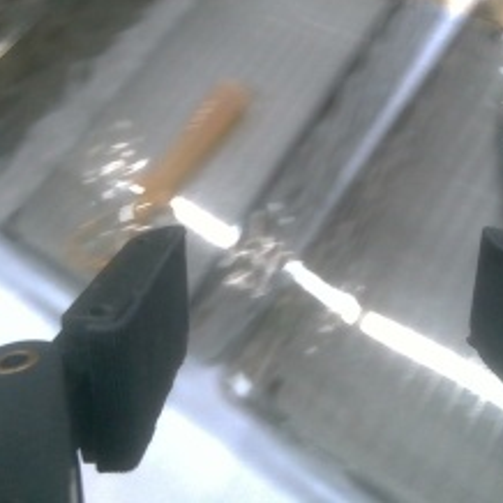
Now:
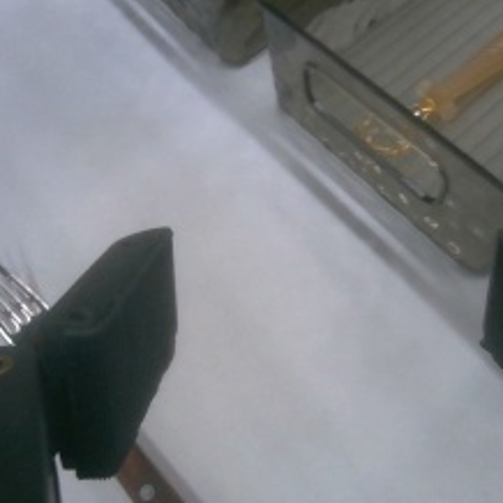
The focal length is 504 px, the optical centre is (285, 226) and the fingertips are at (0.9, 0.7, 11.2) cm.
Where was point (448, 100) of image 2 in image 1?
[164, 186]
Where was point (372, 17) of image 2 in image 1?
[91, 111]
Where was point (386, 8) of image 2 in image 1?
[102, 98]
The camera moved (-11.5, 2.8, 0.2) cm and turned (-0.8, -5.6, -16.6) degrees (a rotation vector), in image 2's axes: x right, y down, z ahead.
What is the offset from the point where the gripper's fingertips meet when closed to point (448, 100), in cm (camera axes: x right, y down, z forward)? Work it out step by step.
In image 1: (164, 186)
Lens distortion: small
With the camera's turn undone = (164, 186) rotated by (0.8, 5.6, 16.6) degrees = (231, 154)
Shift in x = 231 − 448 = -217 px
Pixels from centre = 231 − 285 = -54 px
Depth = (focal length × move right − pixels from centre × move ahead) / shift = (504 × (-11.5) − (-54) × 0.2) / (-217) = (-5796 − (-10.8)) / (-217) = -5785.2 / (-217) = 26.7 cm
Right of the camera = (x − centre x) × depth / focal length = (448 − 285) × 26.7 / 504 = 8.6 cm
Down from the camera = (y − centre y) × depth / focal length = (100 − 226) × 26.7 / 504 = -6.7 cm
From the fingertips = (right, down, depth) − fingertips = (8.6, -6.7, 26.7) − (0.9, 0.7, 11.2) = (7.7, -7.4, 15.5) cm
If I closed now, would that point be between the fingertips? no
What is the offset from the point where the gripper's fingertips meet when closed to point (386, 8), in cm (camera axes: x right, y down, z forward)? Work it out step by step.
In image 1: (102, 98)
Lens distortion: small
With the camera's turn undone = (102, 98) rotated by (0.8, 5.6, 16.6) degrees = (198, 55)
Shift in x = 198 − 386 = -188 px
Pixels from centre = 198 − 285 = -87 px
Depth = (focal length × move right − pixels from centre × move ahead) / shift = (504 × (-11.5) − (-87) × 0.2) / (-188) = (-5796 − (-17.4)) / (-188) = -5778.6 / (-188) = 30.7 cm
Right of the camera = (x − centre x) × depth / focal length = (386 − 285) × 30.7 / 504 = 6.2 cm
Down from the camera = (y − centre y) × depth / focal length = (8 − 226) × 30.7 / 504 = -13.3 cm
From the fingertips = (right, down, depth) − fingertips = (6.2, -13.3, 30.7) − (0.9, 0.7, 11.2) = (5.3, -14.0, 19.5) cm
If I closed now, would that point be between the fingertips? no
